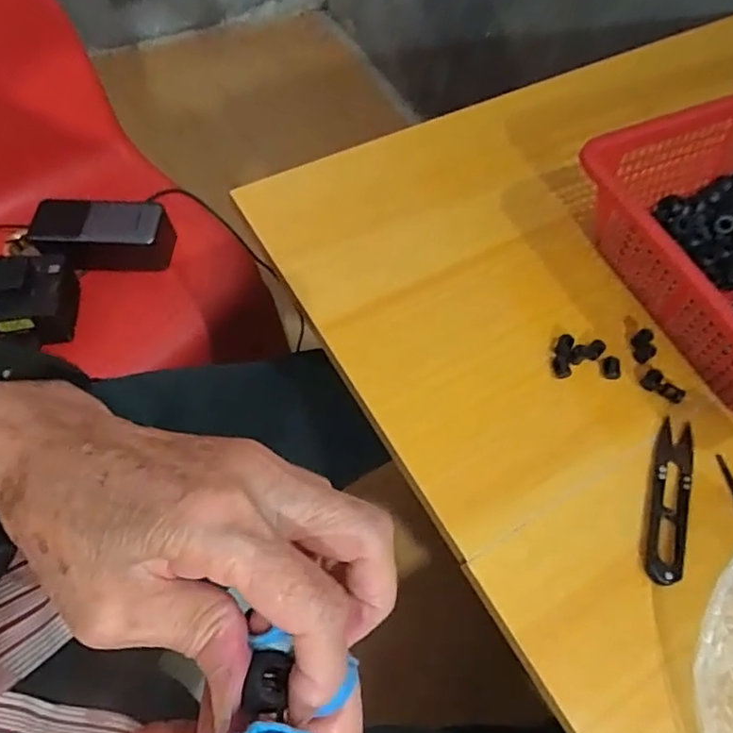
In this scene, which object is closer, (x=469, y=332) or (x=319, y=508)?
(x=319, y=508)

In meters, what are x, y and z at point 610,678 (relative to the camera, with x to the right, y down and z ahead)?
(0.123, 0.157, 0.295)

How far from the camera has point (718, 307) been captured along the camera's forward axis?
0.333 meters

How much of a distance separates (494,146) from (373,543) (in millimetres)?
376

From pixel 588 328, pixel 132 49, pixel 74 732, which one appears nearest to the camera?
pixel 74 732

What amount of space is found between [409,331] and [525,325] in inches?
3.13

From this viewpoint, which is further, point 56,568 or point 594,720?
point 594,720

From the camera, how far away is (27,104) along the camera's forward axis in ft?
1.943

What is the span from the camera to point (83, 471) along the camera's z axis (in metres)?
0.176

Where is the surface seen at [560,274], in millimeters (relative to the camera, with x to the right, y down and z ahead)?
(139, -66, 416)

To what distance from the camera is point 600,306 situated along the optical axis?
405mm

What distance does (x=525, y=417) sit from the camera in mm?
360

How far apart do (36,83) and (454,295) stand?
1.620 feet

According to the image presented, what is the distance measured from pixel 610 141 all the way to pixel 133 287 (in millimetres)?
467

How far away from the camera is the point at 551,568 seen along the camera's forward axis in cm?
31.8

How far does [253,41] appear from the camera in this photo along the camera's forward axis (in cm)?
126.6

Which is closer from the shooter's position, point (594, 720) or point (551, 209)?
point (594, 720)

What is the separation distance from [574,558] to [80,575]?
0.836 feet

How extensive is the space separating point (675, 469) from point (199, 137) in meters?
1.191

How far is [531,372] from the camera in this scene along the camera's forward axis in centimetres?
37.5

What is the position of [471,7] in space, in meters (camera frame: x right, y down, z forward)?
(0.179, -0.614, 0.989)

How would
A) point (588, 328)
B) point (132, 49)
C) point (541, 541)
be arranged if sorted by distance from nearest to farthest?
point (541, 541)
point (588, 328)
point (132, 49)

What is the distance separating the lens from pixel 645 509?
33.7 centimetres
